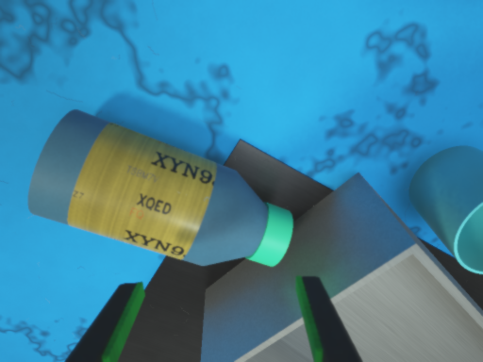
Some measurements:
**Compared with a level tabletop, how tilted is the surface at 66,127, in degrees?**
66

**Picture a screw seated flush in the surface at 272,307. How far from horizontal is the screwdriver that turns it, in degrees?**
0

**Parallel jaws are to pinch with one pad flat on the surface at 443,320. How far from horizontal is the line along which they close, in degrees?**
90

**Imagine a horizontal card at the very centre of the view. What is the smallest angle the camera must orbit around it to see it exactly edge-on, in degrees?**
62

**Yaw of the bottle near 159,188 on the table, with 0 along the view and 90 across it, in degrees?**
61

